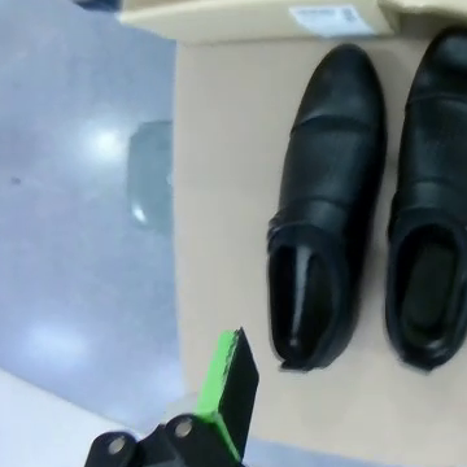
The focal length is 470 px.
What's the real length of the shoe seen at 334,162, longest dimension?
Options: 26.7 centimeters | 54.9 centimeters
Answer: 26.7 centimeters
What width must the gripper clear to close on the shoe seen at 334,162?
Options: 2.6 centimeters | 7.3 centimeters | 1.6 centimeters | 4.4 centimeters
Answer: 7.3 centimeters
